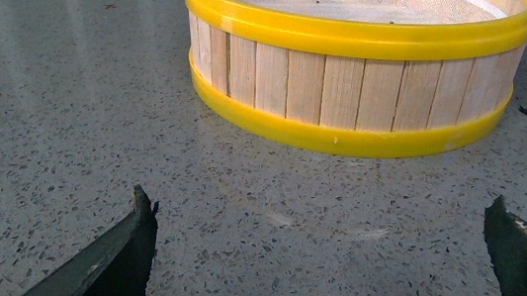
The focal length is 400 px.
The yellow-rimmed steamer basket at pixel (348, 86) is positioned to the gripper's right.
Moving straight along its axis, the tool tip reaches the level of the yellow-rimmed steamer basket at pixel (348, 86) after 9 cm.
